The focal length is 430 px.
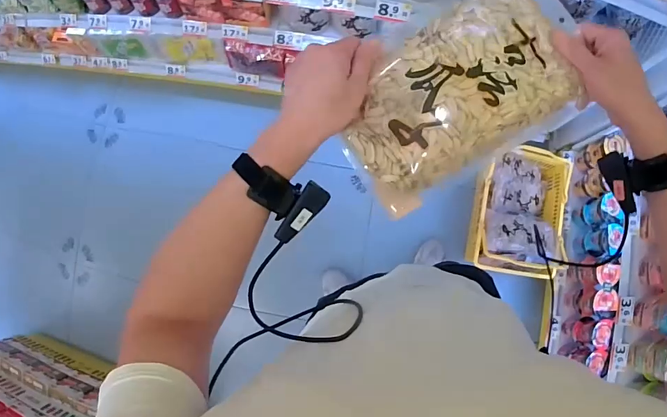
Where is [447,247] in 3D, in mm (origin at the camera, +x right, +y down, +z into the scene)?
(451, 159, 1673)

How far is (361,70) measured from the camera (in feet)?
1.415

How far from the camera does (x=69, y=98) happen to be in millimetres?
1754

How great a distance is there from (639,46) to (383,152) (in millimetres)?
1011

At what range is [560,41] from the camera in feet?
1.256

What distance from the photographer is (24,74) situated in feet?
5.606

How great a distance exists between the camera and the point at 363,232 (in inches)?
64.28

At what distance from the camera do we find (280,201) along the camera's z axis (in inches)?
17.24

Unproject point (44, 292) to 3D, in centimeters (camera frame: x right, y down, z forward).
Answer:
(-137.1, 42.2, 165.4)

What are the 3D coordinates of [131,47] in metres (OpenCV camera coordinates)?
(-0.821, -0.609, 1.481)

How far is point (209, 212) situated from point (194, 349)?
0.424ft

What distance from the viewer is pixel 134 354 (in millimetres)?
345

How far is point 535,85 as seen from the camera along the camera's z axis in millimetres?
391

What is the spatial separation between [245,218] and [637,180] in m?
0.413

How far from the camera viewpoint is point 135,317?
350 mm

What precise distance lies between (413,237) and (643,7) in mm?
1128
